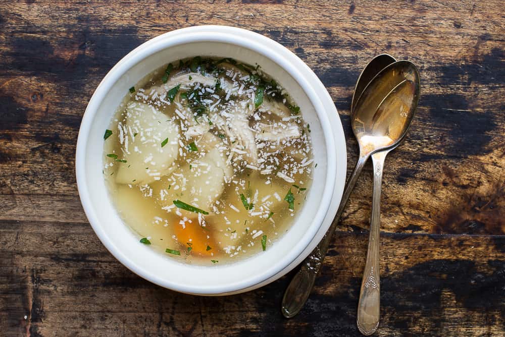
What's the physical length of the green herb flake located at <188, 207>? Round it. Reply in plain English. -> Measured along its longest side, the green herb flake located at <188, 207> is about 2 centimetres.
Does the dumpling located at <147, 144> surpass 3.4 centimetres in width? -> Yes
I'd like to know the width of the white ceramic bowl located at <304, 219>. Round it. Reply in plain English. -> The white ceramic bowl located at <304, 219> measures 16 centimetres across.
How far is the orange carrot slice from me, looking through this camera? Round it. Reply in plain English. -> Relative to the camera, the orange carrot slice sits at a depth of 35 centimetres.
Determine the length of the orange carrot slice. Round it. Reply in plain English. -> The physical length of the orange carrot slice comes to roughly 3 centimetres.
